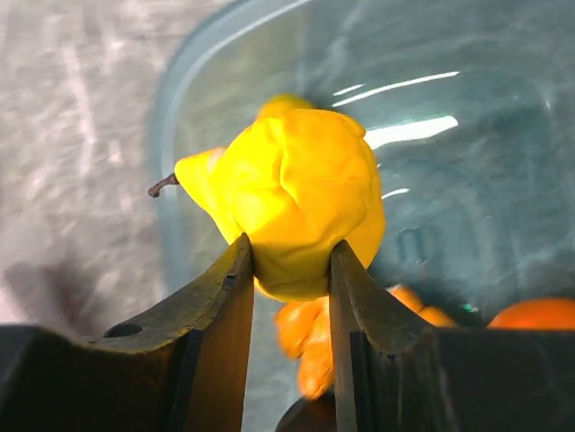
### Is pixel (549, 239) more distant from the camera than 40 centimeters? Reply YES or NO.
NO

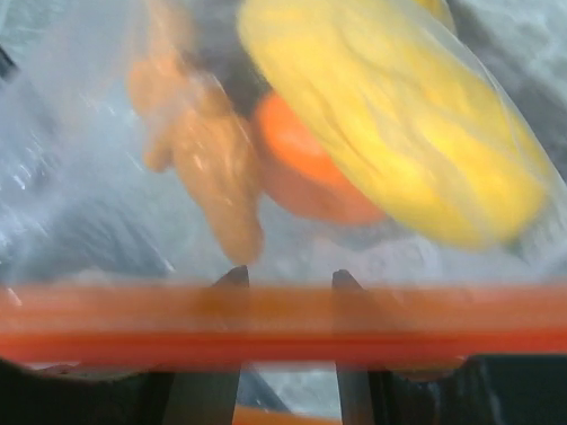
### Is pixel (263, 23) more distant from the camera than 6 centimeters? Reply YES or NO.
YES

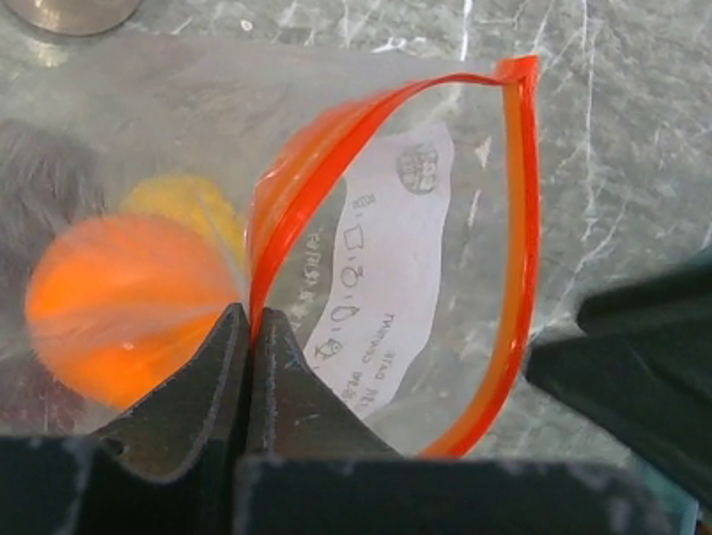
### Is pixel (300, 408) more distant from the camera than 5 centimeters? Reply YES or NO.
YES

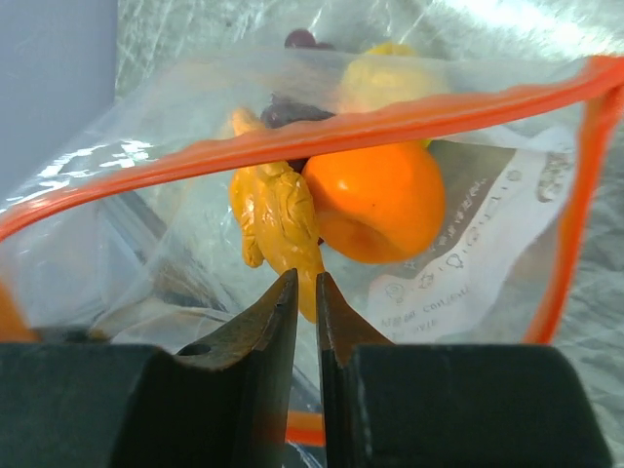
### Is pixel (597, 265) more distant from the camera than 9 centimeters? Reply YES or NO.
YES

